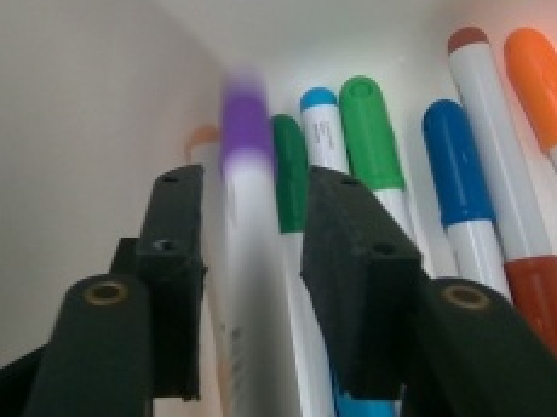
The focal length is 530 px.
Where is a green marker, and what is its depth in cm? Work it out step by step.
Pixel: (362, 103)
Endpoints: (353, 164), (395, 155)
Size in the image = √((395 - 353)² + (164 - 155)²) = 43 px
Actual size ≈ 1.6 cm
Depth = focal length × actual size / size in the image = 530 × 1.6 / 43 = 19.7 cm
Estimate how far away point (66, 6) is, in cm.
12.7
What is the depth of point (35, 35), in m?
0.11
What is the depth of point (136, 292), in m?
0.07
